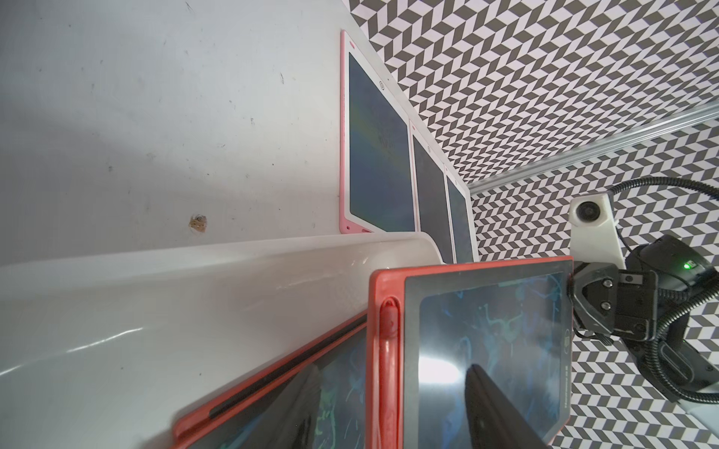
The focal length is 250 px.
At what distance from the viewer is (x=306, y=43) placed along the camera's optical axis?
0.313 meters

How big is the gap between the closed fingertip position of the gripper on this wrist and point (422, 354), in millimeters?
29

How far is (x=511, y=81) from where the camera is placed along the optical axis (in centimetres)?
50.9

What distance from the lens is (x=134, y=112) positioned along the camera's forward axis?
0.502 feet

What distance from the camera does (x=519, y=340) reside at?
17.9 centimetres

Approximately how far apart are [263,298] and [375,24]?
0.423 meters

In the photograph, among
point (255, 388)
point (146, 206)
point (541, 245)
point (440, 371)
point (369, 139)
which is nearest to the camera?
point (440, 371)

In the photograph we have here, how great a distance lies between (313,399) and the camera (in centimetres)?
8.3

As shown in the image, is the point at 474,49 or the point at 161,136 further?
the point at 474,49

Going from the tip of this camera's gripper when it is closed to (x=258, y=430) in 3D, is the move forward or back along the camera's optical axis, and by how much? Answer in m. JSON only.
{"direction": "back", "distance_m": 0.035}

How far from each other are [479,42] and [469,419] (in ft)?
1.730

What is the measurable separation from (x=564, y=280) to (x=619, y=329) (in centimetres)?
7.7

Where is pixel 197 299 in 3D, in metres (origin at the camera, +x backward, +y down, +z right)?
(-0.159, 0.037, -0.113)

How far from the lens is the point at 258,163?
0.220m

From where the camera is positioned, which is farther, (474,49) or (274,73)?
(474,49)

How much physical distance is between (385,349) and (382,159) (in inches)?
13.59

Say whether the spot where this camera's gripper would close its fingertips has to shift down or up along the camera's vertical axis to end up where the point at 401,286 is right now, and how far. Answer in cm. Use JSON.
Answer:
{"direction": "up", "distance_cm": 3.0}

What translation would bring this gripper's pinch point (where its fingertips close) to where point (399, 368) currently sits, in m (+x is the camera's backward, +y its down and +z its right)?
(-0.010, 0.001, 0.010)

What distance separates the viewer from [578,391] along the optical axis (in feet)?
2.233

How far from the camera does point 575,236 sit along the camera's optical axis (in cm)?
28.1

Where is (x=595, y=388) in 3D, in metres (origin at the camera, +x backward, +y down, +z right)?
(-0.662, 0.372, 0.579)

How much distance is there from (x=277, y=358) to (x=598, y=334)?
0.310 metres

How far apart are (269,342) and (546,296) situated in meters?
0.225

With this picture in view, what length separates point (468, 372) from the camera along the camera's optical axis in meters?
0.091

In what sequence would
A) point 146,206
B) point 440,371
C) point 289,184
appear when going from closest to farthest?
point 440,371 → point 146,206 → point 289,184

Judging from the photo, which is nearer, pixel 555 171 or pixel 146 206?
pixel 146 206

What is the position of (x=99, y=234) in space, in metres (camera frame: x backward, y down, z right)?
(-0.129, -0.002, -0.142)
